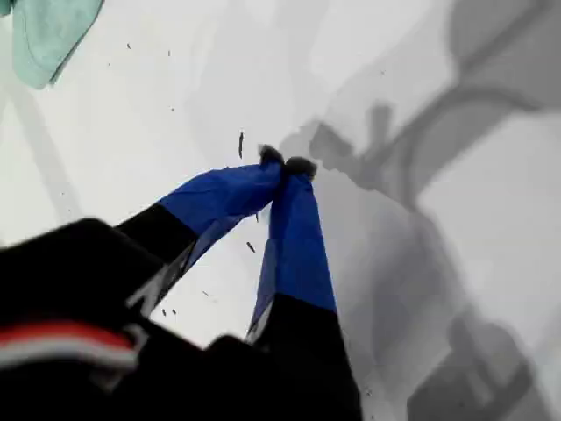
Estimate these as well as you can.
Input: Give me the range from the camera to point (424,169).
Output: Around 16.2 cm
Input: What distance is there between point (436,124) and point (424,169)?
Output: Around 1.7 cm
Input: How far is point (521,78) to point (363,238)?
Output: Around 8.1 cm
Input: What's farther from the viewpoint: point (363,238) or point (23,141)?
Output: Point (23,141)
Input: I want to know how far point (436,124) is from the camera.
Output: Around 15.7 cm
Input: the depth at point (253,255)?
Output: Around 21.9 cm
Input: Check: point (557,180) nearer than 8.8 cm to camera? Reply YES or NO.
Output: NO
